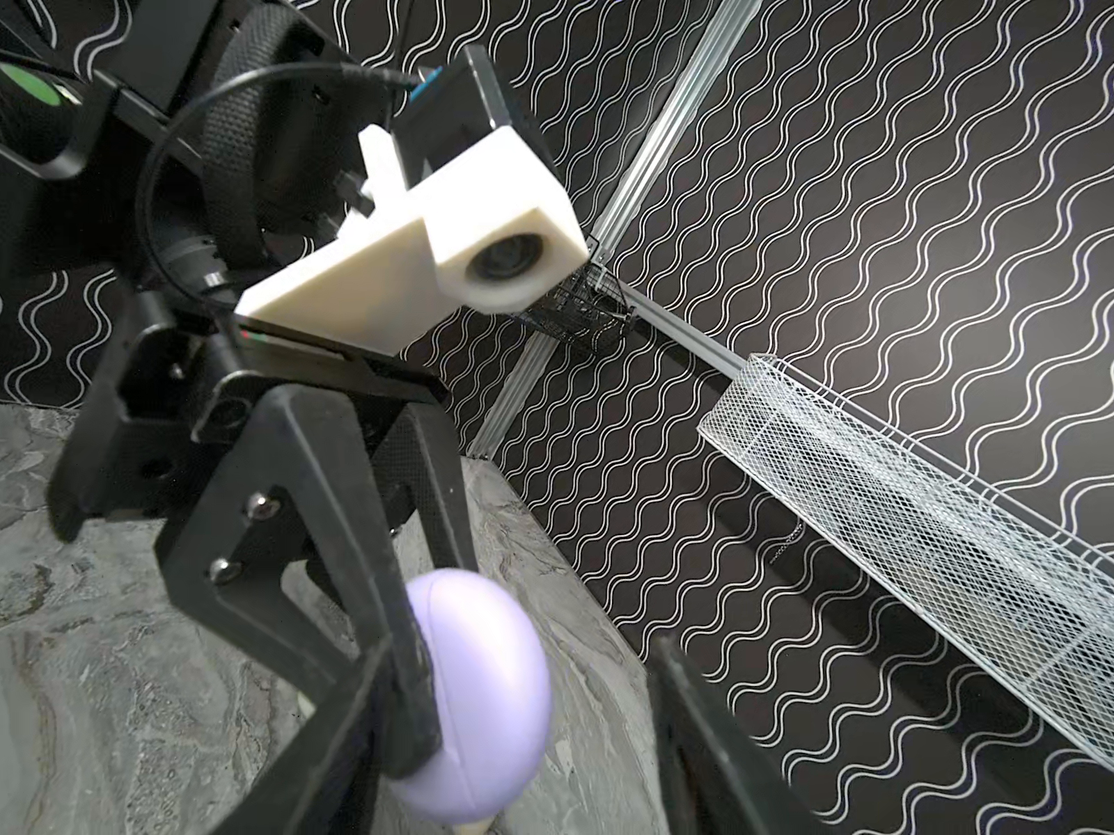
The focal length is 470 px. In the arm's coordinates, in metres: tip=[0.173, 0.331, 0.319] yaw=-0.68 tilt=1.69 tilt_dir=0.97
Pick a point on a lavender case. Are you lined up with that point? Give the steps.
Lavender case: pixel (491, 679)
Where the gripper would land if it went straight down: (478, 724)
Error right in the picture ≈ 0.000 m
Error up in the picture ≈ 0.006 m
Picture right, in the arm's axes = (cos(yaw), sin(yaw)) = (cos(-0.68), sin(-0.68)) = (0.778, -0.629)
Picture up, in the arm's axes = (-sin(yaw), cos(yaw)) = (0.629, 0.778)
Move = error right · picture right + error up · picture up = 0.000 · (0.778, -0.629) + 0.006 · (0.629, 0.778) = (0.004, 0.005) m
Goal = tip + move = (0.173, 0.331) + (0.004, 0.005) = (0.177, 0.336) m
Distance to move = √(0.004² + 0.005²) = 0.006 m
Lined up (within 0.02 m)? 0.006 < 0.02, so yes
